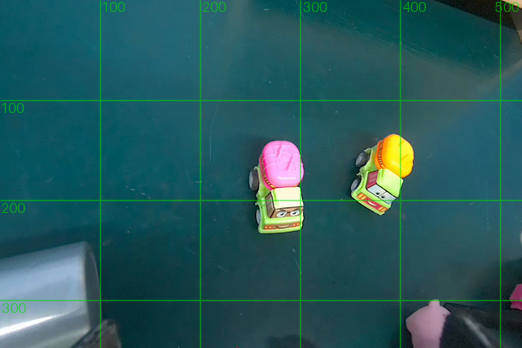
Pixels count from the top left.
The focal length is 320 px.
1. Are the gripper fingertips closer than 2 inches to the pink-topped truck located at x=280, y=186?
no
